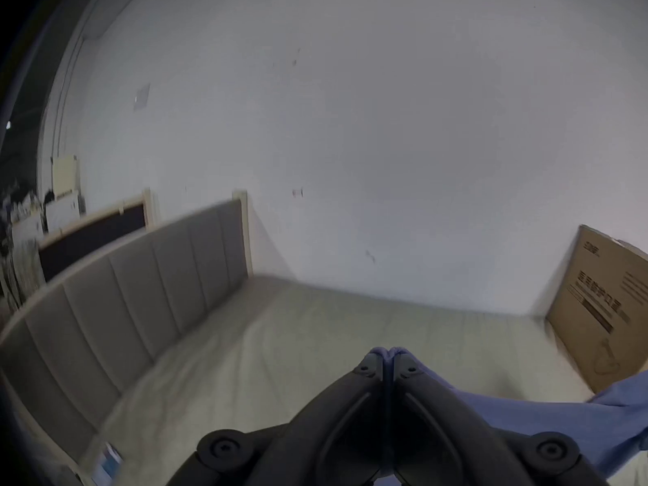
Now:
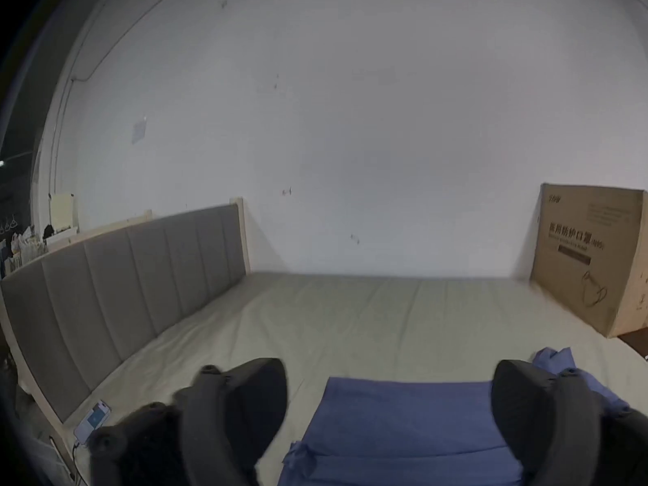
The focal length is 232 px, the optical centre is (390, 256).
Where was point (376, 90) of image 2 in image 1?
[417, 84]
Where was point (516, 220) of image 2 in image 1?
[546, 259]
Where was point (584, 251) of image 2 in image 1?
[608, 318]
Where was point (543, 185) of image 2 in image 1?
[582, 227]
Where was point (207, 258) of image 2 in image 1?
[204, 269]
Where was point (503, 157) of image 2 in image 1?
[549, 190]
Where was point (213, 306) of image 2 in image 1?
[211, 323]
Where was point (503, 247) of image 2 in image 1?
[526, 285]
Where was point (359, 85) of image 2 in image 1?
[397, 75]
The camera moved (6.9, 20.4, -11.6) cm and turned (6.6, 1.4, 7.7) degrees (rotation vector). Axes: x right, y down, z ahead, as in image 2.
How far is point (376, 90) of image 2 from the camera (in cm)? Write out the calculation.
Same point in image 1: (417, 84)
Lens distortion: too large to triangulate
Estimated depth ≈ 87.2 cm
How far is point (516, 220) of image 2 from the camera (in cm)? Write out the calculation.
Same point in image 1: (546, 259)
Lens distortion: too large to triangulate
Estimated depth ≈ 103.5 cm
